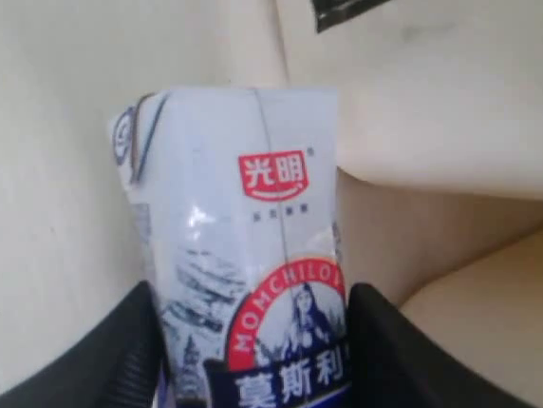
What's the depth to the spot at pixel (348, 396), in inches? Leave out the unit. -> 4.3
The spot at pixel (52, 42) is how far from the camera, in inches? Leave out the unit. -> 5.3
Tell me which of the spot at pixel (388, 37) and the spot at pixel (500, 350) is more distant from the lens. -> spot at pixel (500, 350)
